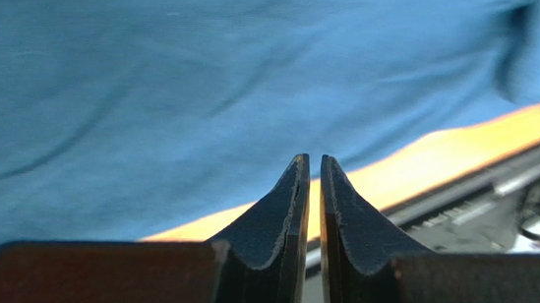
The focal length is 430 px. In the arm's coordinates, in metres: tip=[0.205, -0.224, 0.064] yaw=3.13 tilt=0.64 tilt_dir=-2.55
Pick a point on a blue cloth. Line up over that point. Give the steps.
Blue cloth: at (169, 28)
Going straight down, the gripper lands at: (254, 101)
Error right in the picture ≈ -0.030 m
Error up in the picture ≈ 0.039 m
Picture right, in the arm's axes = (cos(yaw), sin(yaw)) = (cos(3.13), sin(3.13)) = (-1.000, 0.012)
Picture up, in the arm's axes = (-sin(yaw), cos(yaw)) = (-0.012, -1.000)
Move = error right × picture right + error up × picture up = -0.030 × (-1.000, 0.012) + 0.039 × (-0.012, -1.000) = (0.030, -0.039) m
Goal = tip + move = (0.205, -0.224) + (0.030, -0.039) = (0.235, -0.263) m
Length of the move = √(0.030² + (-0.039)²) = 0.049 m
Already lined up (within 0.02 m)? 0.049 ≥ 0.02, so no
